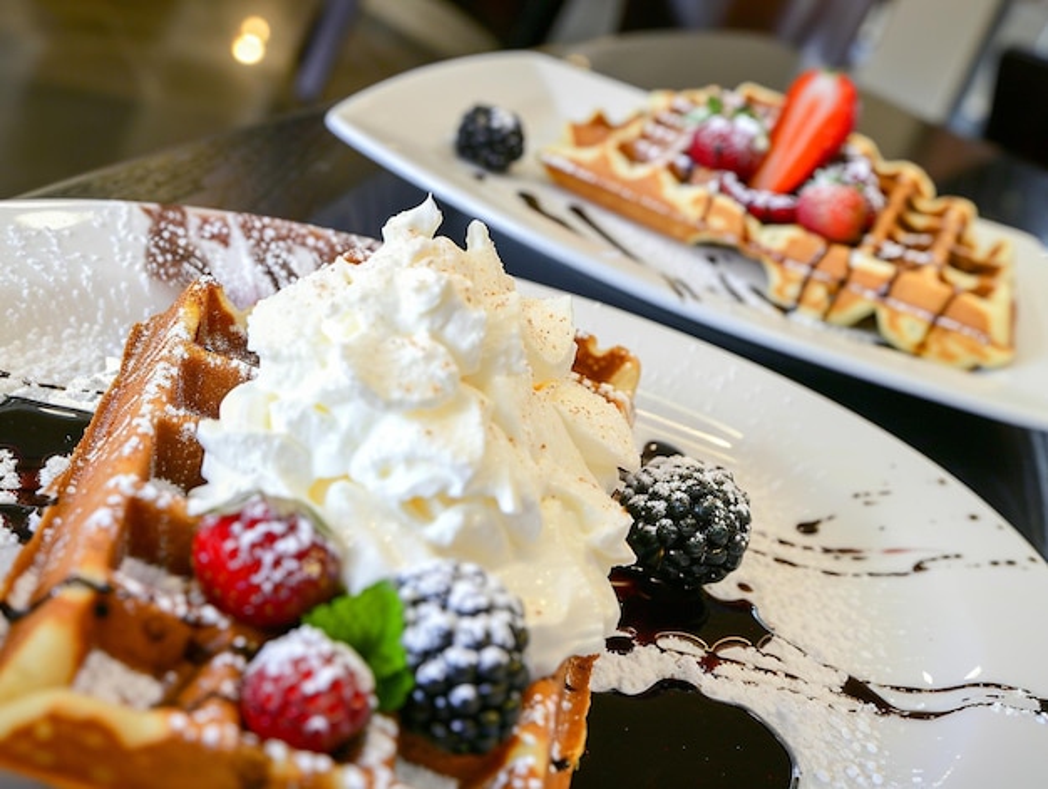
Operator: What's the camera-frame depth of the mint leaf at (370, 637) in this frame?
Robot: ~26 centimeters
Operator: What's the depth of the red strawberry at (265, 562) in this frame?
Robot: ~26 centimeters
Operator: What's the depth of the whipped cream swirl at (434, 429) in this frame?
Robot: ~28 centimeters
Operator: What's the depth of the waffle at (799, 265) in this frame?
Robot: ~50 centimeters
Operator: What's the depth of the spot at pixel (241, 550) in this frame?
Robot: ~26 centimeters
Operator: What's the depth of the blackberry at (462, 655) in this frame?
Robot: ~25 centimeters
